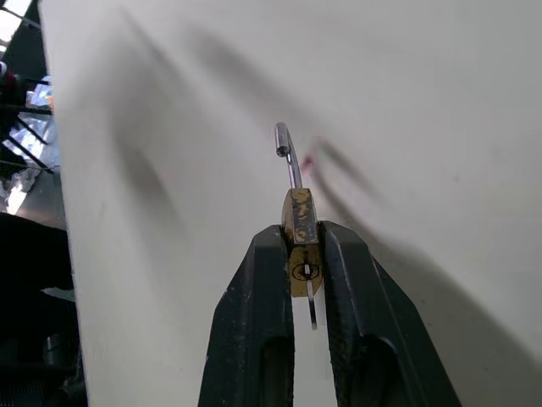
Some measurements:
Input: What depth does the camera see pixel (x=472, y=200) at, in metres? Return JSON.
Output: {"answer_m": 0.089}
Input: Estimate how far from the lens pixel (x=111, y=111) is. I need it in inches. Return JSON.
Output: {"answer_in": 9.7}
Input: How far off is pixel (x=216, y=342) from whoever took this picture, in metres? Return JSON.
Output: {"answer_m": 0.063}
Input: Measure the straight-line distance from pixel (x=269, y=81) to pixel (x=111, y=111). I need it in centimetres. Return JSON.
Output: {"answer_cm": 15.2}
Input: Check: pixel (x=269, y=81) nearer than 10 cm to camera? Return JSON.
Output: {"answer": false}
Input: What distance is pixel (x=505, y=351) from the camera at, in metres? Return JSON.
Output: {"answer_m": 0.077}
